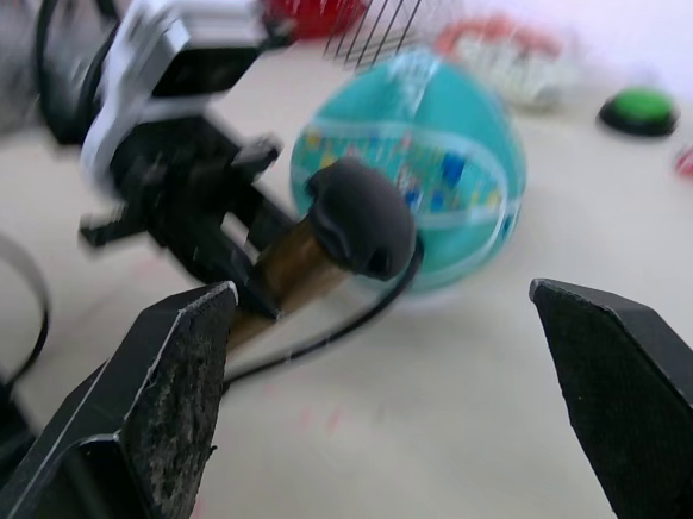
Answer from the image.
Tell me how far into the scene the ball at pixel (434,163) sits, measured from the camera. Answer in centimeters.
31.0
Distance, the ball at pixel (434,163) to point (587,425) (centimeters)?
24.8
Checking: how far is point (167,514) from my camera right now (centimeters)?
6.4
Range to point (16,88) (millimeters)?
216
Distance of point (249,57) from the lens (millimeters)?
189
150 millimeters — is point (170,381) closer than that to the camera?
yes
